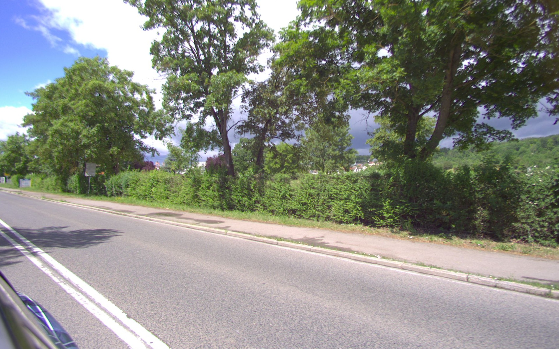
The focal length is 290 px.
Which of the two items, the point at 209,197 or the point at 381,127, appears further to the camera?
the point at 381,127

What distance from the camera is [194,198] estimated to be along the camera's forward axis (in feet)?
53.7

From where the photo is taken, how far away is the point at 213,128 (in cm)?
1782

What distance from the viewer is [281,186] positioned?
12.1 metres

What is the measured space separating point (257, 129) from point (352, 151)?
41.7 m

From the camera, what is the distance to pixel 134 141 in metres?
27.6

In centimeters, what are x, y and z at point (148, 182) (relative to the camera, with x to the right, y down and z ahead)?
(-884, 61, 2030)

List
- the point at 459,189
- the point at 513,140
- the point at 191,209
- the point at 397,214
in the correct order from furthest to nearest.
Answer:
the point at 191,209
the point at 513,140
the point at 397,214
the point at 459,189

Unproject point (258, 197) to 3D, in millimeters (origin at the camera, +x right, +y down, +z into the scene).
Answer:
(-752, 1047, 13128)

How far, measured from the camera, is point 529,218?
7071 mm

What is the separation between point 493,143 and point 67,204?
24.7 metres

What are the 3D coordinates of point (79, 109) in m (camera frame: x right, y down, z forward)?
(-15.95, -5.05, 23.68)

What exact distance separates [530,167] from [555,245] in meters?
1.85

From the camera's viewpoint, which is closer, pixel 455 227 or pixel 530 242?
pixel 530 242

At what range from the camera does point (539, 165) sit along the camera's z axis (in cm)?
713

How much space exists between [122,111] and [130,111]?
5.44m

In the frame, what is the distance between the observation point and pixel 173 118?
655 inches

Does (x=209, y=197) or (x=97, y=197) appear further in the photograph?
(x=97, y=197)

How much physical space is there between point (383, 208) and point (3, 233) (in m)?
11.0

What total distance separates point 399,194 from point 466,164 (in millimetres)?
1954

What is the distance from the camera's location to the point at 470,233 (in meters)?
7.93

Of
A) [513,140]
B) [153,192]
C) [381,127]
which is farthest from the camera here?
[381,127]

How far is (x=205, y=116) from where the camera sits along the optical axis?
16.3m
